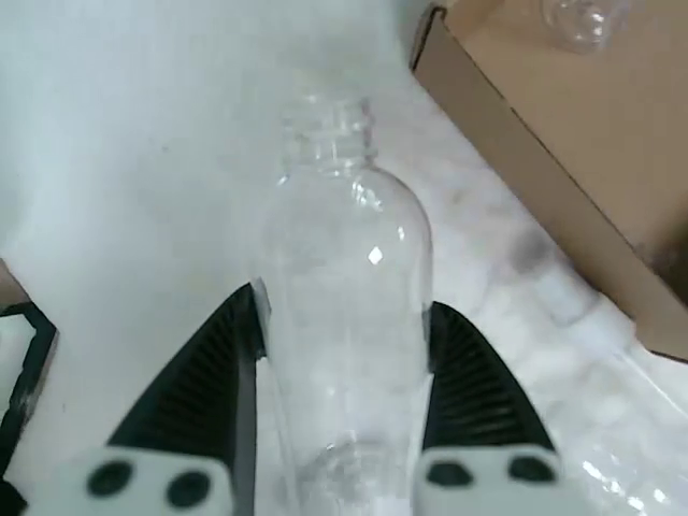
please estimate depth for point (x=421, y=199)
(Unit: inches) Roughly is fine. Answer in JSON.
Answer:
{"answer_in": 8}
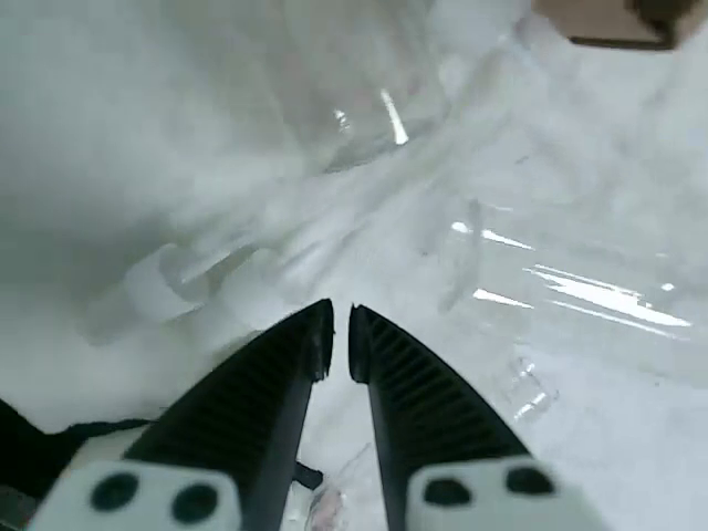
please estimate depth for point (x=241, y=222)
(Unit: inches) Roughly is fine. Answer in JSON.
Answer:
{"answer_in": 7}
